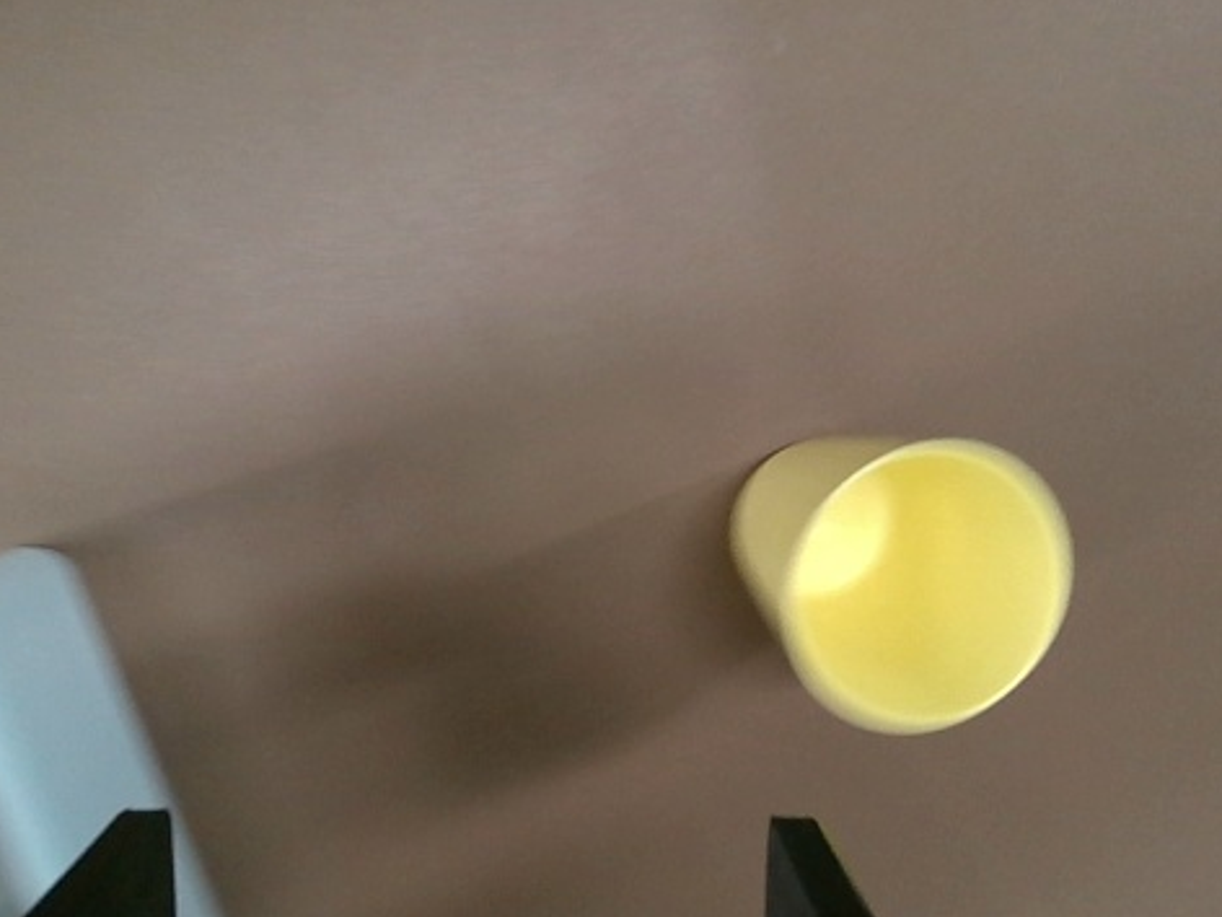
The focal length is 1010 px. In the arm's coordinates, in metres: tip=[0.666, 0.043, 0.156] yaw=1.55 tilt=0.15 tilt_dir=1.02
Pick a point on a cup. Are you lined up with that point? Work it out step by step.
Cup: pixel (907, 563)
Where the gripper would land: (443, 566)
Offset right in the image ≈ 0.151 m
Offset up in the image ≈ -0.004 m
Image right, in the arm's axes = (cos(yaw), sin(yaw)) = (cos(1.55), sin(1.55)) = (0.021, 1.000)
Image up, in the arm's axes = (-sin(yaw), cos(yaw)) = (-1.000, 0.021)
Move = offset right × image right + offset up × image up = 0.151 × (0.021, 1.000) + (-0.004) × (-1.000, 0.021) = (0.007, 0.151) m
New position = tip + move = (0.666, 0.043) + (0.007, 0.151) = (0.673, 0.194) m
Length of the move = √(0.007² + 0.151²) = 0.151 m
Lined up (within 0.02 m)? 0.151 ≥ 0.02, so no
